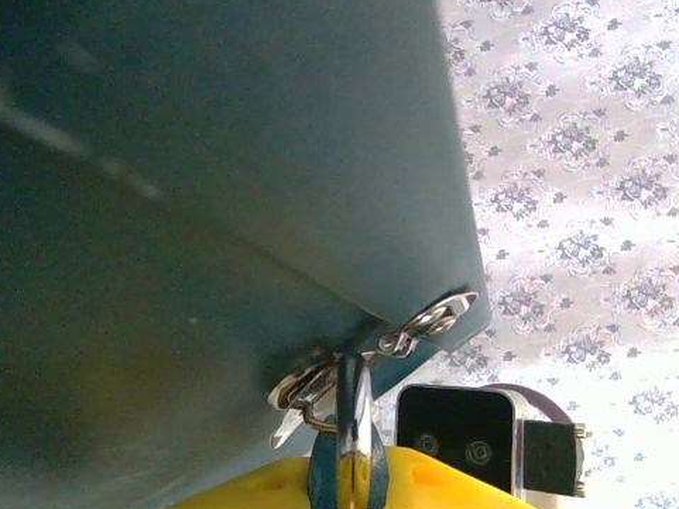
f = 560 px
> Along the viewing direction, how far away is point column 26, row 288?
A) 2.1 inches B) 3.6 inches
A) 2.1 inches
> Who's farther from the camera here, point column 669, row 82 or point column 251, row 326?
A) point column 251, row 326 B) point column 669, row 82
B) point column 669, row 82
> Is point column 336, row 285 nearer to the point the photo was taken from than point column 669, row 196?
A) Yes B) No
A) Yes
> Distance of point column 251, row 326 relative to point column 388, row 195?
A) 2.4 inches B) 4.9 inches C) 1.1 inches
C) 1.1 inches
